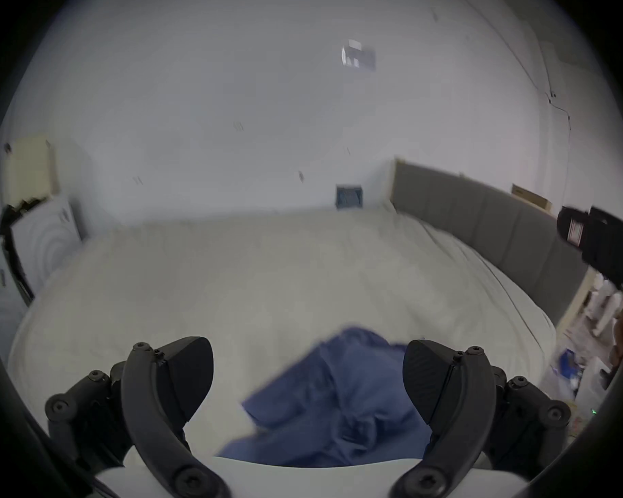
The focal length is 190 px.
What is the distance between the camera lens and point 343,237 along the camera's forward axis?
2.490ft

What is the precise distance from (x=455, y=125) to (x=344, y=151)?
1082 mm

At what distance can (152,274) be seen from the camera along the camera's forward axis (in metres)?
0.484

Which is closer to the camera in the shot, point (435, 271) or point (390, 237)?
point (435, 271)

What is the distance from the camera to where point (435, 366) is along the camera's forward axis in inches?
2.39

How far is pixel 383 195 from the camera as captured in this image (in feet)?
4.027

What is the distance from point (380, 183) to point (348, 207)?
0.282 m

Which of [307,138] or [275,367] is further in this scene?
[307,138]

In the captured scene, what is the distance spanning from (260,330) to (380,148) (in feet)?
3.930

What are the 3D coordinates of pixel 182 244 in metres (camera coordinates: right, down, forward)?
(-0.524, -0.019, 0.674)

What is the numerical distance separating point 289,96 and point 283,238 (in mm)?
765

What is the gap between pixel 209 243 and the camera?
0.691 m

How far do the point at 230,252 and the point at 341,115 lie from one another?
0.938 meters

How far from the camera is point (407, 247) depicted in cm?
69.1

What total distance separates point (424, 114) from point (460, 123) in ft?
1.516

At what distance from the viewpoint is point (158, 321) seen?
0.344 metres

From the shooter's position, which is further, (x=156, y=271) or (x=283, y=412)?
(x=156, y=271)

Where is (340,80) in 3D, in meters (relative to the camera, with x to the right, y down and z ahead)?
(0.162, -0.949, 0.812)

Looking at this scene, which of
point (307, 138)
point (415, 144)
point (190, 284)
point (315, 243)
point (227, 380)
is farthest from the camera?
point (415, 144)

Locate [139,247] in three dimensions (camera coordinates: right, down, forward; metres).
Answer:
(-0.746, -0.005, 0.626)

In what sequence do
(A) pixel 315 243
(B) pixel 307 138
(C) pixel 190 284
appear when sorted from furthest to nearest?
(B) pixel 307 138, (A) pixel 315 243, (C) pixel 190 284

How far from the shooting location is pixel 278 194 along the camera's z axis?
1063 millimetres

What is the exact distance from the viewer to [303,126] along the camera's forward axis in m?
0.913
